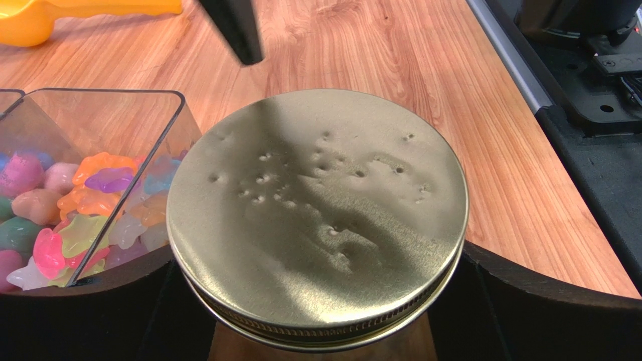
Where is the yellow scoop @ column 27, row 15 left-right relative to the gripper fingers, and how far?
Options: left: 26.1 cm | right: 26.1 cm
left: 26.1 cm
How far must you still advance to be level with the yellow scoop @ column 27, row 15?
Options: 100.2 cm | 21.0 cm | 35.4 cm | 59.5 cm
21.0 cm
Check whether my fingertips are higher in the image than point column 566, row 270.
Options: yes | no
yes
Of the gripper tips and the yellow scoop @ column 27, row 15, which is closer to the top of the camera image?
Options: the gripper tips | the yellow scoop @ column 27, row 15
the yellow scoop @ column 27, row 15
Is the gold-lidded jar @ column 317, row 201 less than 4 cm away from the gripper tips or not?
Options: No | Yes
No
